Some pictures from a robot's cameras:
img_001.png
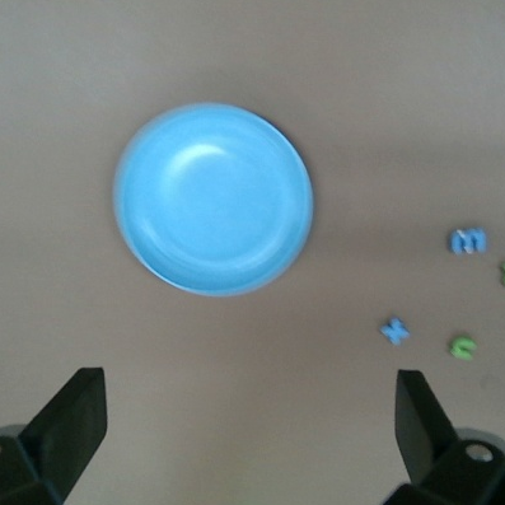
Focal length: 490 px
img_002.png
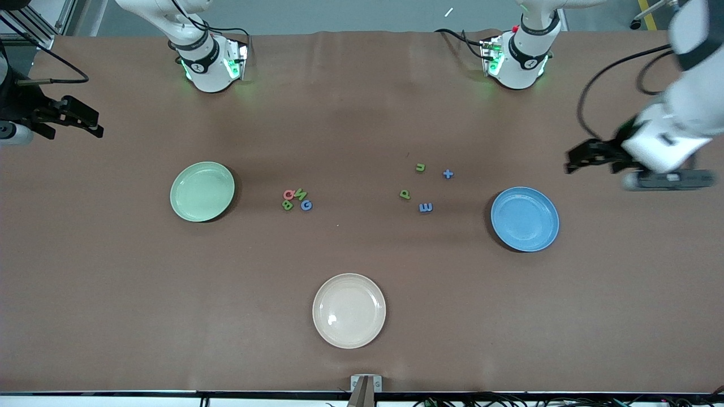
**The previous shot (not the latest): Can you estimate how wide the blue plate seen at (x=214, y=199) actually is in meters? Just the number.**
0.205

